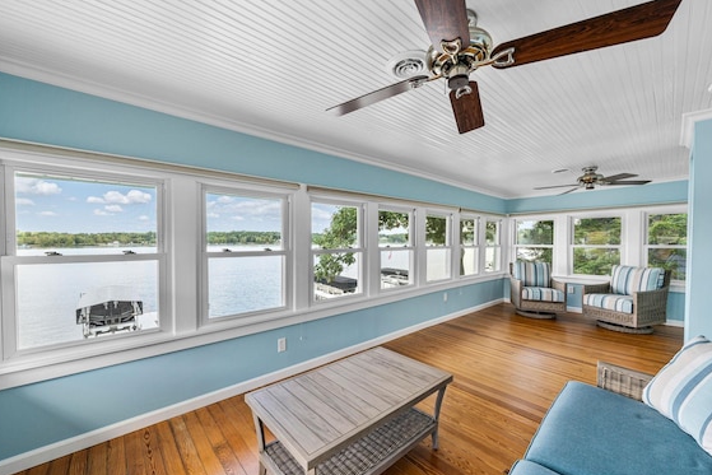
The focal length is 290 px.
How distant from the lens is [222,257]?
8.17 feet

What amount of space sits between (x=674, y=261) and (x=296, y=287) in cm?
611

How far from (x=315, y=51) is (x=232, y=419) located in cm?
260

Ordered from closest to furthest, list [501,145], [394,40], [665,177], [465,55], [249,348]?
[465,55]
[394,40]
[249,348]
[501,145]
[665,177]

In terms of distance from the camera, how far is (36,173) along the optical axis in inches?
68.4

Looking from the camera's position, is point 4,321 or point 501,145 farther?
point 501,145

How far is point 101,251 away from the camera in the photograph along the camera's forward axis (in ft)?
6.37

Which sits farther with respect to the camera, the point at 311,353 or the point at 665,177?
the point at 665,177

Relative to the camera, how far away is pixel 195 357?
2282mm

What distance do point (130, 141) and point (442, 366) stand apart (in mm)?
3493

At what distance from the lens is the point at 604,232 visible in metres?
5.44

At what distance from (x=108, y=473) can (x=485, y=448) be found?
2360mm

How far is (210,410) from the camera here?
2.26 metres

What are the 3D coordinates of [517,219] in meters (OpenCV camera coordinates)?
(3.55, -0.38, 6.45)

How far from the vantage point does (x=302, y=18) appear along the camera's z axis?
1339 mm

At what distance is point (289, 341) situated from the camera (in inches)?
112

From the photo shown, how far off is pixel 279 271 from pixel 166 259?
1.01 meters

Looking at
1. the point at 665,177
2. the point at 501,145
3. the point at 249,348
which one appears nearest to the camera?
the point at 249,348

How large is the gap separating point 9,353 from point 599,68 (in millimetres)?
3876

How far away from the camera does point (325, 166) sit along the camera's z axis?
3143mm

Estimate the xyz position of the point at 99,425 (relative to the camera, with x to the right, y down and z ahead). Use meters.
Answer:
(-1.74, 1.28, 1.87)

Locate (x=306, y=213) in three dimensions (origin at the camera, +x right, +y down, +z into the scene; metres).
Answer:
(-0.52, -0.25, 2.96)

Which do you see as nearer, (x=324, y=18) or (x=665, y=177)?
(x=324, y=18)
